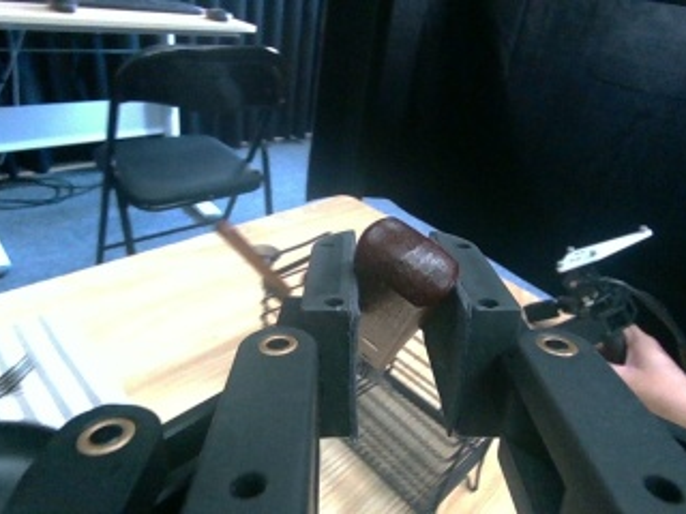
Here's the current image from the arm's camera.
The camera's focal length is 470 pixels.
depth reading for point 28,114 (feet):
6
sensor-to-point 260,31 distance (feet):
8
range to point 204,153 (feet):
5
distance from camera to point 161,198 (feet):
4
lens-to-point 618,33 distance (feet):
4
point 504,50 depth (feet):
5
3D dist point 618,33 to point 374,463 (feet):
4
